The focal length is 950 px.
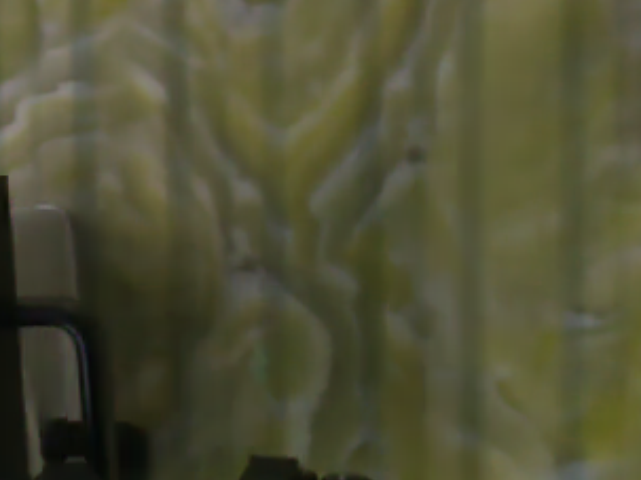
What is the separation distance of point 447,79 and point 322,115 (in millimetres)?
52

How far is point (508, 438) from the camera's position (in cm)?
40.5

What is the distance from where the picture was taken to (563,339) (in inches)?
15.89

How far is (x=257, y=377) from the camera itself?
1.303 feet

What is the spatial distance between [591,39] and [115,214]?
0.203m

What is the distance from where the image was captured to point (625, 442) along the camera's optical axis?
40.8cm

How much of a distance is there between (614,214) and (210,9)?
181 mm

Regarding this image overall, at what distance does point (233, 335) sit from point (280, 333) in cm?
1.9

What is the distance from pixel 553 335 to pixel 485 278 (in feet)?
0.115

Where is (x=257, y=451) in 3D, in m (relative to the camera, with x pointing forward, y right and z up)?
(0.399, -0.026, -0.088)

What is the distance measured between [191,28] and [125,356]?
0.454 ft

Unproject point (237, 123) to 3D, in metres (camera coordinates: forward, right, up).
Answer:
(0.389, -0.034, 0.048)

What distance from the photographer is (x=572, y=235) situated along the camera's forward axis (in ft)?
1.315

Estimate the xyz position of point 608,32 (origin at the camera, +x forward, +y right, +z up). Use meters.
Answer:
(0.396, 0.113, 0.082)

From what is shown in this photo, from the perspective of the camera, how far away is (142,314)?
39.2cm

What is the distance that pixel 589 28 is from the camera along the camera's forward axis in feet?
1.296

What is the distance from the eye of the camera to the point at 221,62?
38.7 centimetres

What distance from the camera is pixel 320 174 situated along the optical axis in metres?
0.393
